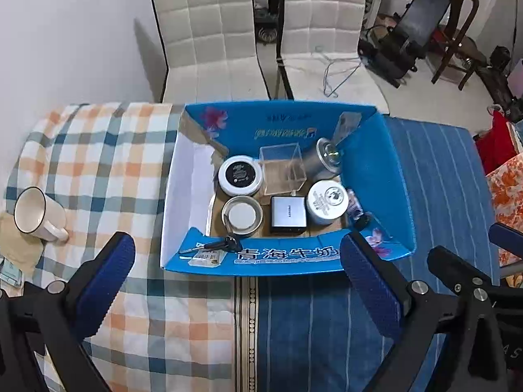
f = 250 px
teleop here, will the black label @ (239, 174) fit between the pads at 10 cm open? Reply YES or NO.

YES

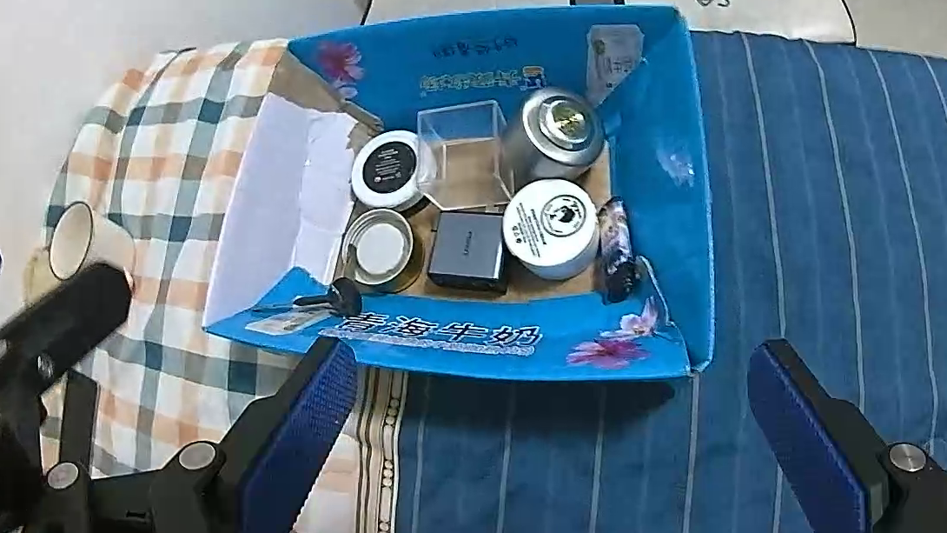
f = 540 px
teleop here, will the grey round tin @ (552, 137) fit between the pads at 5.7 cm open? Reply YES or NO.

NO

